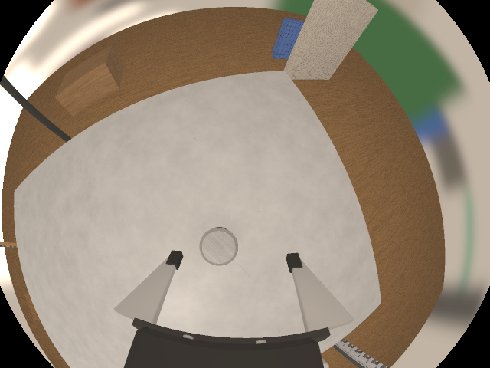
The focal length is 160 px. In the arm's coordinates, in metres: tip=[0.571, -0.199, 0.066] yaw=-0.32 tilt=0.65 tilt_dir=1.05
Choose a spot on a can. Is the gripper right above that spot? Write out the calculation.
Can: pixel (218, 246)
Where the gripper would land, going straight down: (228, 244)
Error right in the image ≈ -0.013 m
Error up in the image ≈ -0.003 m
Image right, in the arm's axes = (cos(yaw), sin(yaw)) = (cos(-0.32), sin(-0.32)) = (0.949, -0.315)
Image up, in the arm's axes = (-sin(yaw), cos(yaw)) = (0.315, 0.949)
Move = error right * image right + error up * image up = -0.013 * (0.949, -0.315) + (-0.003) * (0.315, 0.949) = (-0.013, 0.001) m
New position = tip + move = (0.571, -0.199) + (-0.013, 0.001) = (0.558, -0.198) m
Length of the move = sqrt((-0.013)^2 + 0.001^2) = 0.013 m
Lined up (within 0.02 m)? 0.013 < 0.02, so yes
